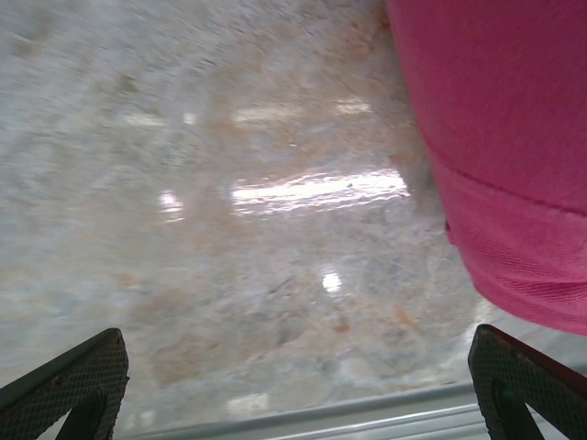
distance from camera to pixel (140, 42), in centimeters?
~12.8cm.
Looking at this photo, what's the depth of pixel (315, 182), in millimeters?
~173mm.
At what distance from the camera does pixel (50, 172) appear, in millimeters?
~151mm.
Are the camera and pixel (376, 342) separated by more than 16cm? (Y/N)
Y.
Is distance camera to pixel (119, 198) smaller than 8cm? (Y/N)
N.
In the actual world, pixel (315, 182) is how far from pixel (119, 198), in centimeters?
~9.0cm.
